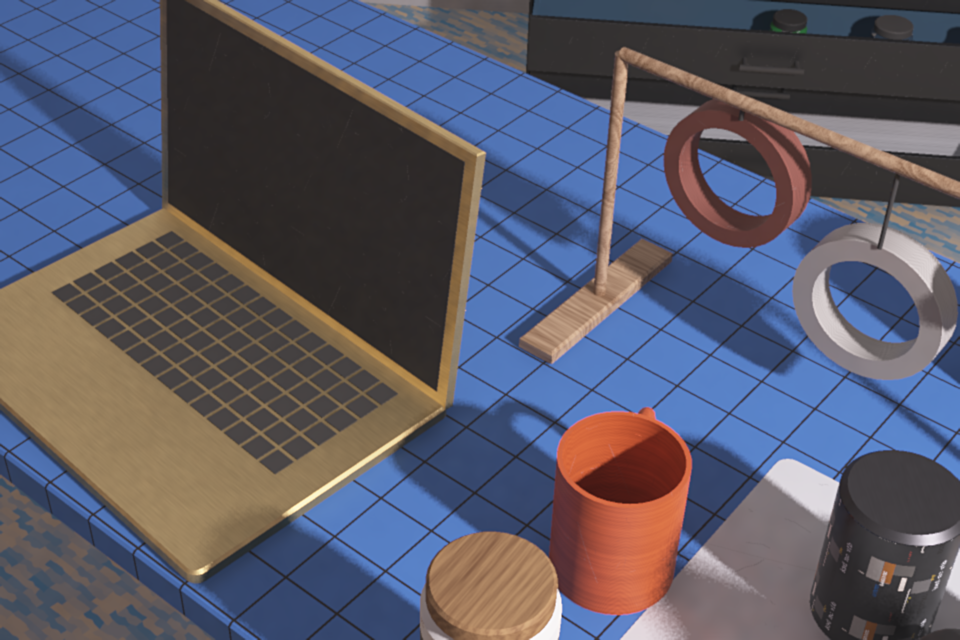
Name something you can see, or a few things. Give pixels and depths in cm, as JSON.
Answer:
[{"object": "mug", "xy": [611, 536], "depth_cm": 85.6}, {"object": "laptop", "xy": [251, 299], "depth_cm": 110.5}]

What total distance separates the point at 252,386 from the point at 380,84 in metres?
0.434

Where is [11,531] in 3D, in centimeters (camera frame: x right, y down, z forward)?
(-66.0, 29.8, 207.1)

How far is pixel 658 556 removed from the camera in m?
0.877

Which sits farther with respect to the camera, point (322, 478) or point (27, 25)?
point (27, 25)

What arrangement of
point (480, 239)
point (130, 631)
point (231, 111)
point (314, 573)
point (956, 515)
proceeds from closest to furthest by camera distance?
1. point (956, 515)
2. point (314, 573)
3. point (231, 111)
4. point (480, 239)
5. point (130, 631)

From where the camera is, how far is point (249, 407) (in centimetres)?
101.6

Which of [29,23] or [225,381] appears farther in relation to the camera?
[29,23]

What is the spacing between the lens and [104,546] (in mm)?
959

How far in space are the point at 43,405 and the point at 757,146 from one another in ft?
1.688

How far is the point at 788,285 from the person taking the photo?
1153 millimetres

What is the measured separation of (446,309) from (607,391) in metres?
0.148

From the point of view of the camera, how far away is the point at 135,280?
44.08 inches

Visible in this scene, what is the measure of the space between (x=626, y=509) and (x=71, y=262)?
0.520 meters

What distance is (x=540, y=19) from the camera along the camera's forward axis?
2.542 metres

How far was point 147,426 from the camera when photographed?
1001mm

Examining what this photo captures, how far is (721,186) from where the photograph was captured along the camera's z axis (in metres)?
1.255

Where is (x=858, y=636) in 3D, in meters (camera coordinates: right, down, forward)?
(0.224, 0.187, 0.868)
